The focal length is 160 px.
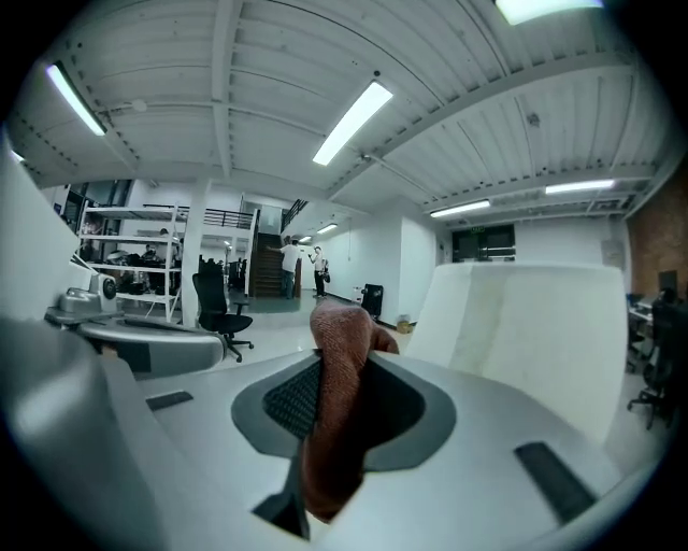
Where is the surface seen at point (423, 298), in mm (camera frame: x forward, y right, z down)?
(3462, 1745, 600)

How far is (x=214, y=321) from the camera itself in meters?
1.50

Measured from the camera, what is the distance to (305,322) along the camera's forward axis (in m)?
3.15

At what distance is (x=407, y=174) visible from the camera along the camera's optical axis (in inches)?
95.19

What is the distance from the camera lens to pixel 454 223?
3761mm

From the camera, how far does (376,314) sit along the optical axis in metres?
3.38

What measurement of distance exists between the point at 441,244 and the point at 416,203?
1.31m

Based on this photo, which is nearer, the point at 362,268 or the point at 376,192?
the point at 376,192

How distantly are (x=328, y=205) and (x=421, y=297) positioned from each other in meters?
2.90

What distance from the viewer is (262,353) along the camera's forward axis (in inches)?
73.19

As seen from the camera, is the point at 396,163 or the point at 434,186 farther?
the point at 434,186

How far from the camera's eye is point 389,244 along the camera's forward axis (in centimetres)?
332.6

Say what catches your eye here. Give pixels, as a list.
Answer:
- cloth [335,414]
- lamp [527,335]

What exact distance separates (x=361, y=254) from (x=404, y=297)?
1522 mm

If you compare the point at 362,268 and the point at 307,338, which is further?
the point at 362,268

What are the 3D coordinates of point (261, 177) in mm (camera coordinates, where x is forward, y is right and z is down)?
(2529, -1530, -1730)

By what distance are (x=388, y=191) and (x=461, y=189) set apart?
1.43 metres

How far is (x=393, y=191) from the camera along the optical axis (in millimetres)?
2964
